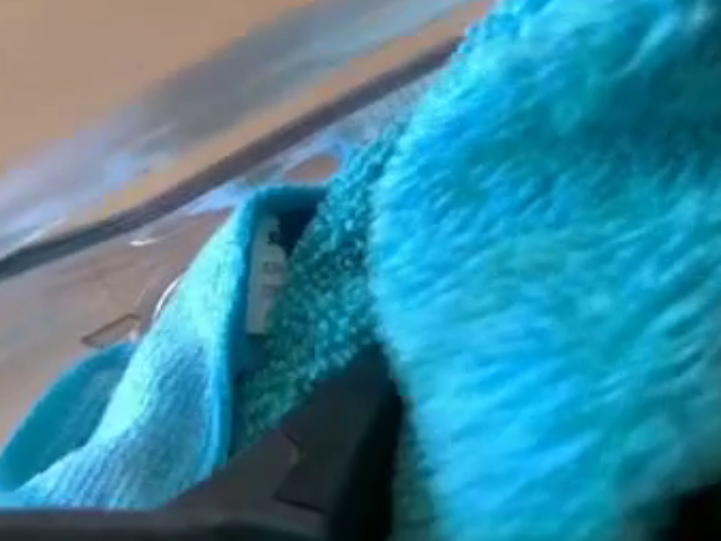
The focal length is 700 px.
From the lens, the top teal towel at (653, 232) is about 0.067m away.
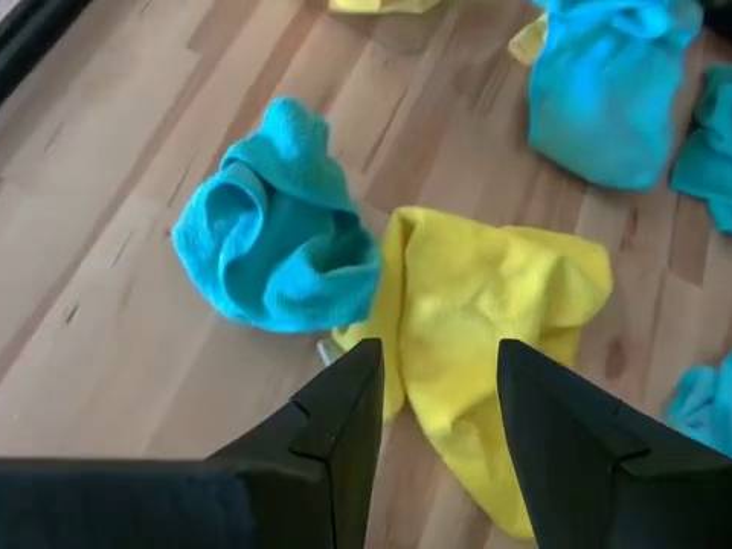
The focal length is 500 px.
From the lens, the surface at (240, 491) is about 0.035m away.
